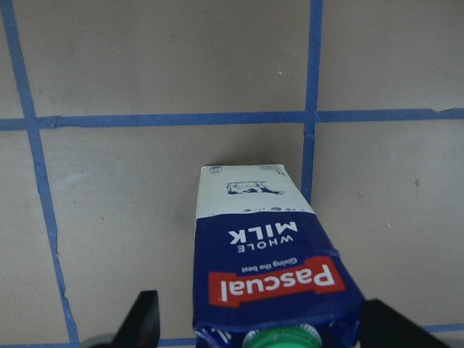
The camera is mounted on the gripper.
the 3d offset from hand to the green cap located at column 303, row 336 in hand frame
Measure in millimetres. A rough figure will do. Answer in a sentence. -> I can touch the green cap located at column 303, row 336 with my fingertips by moving 16 mm to the right, 2 mm down and 30 mm back.
